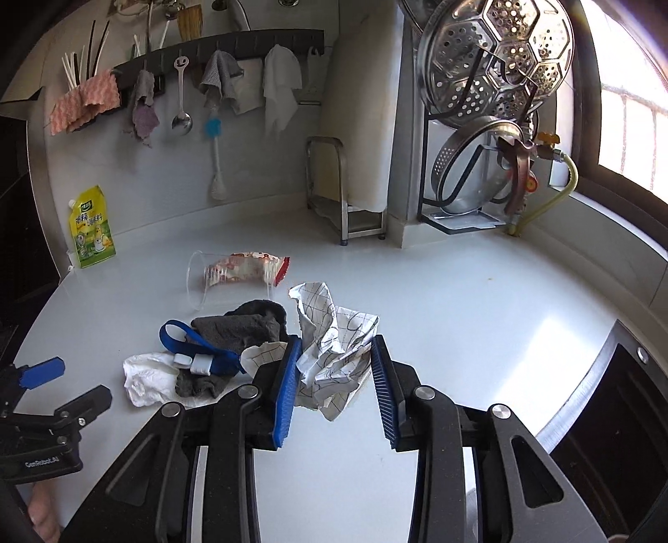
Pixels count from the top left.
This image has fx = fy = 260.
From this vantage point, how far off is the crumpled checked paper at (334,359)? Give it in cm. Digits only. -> 11.1
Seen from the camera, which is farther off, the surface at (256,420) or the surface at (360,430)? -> surface at (360,430)
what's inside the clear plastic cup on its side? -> a red and white wrapper
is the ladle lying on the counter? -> no, it's hanging up
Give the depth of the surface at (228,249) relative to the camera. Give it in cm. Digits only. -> 41.8
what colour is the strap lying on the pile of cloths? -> The strap is blue.
